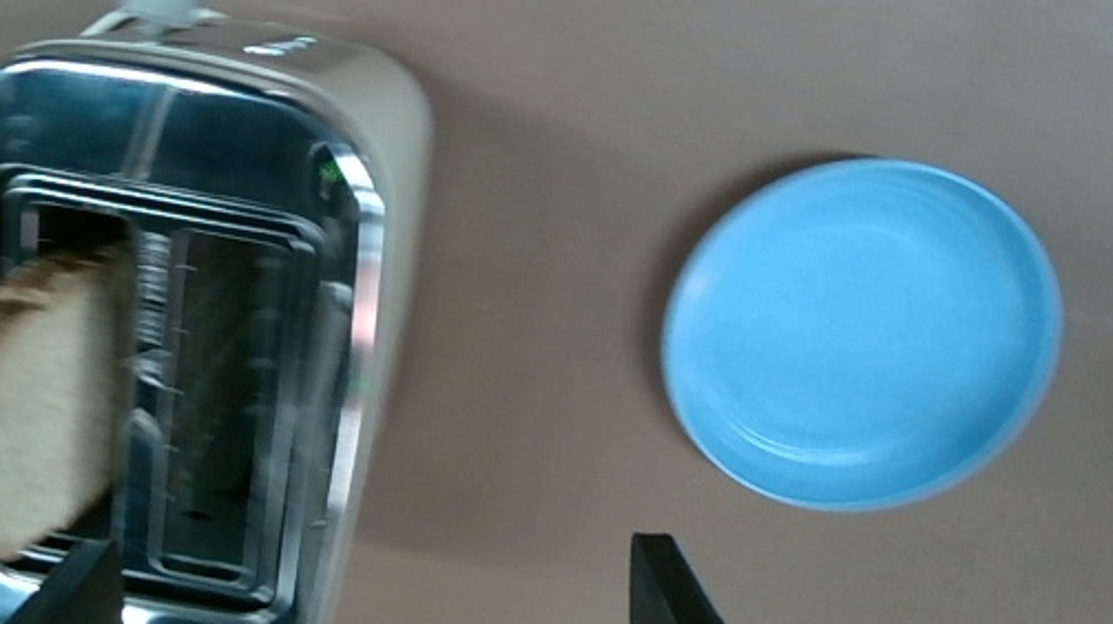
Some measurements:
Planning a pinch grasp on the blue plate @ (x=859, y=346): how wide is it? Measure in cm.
Approximately 20.1 cm.

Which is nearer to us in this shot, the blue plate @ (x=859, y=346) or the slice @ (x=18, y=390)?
The slice.

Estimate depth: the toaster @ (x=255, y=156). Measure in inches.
Approximately 10.8 in.

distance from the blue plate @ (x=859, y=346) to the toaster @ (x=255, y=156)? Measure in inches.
Approximately 14.0 in.

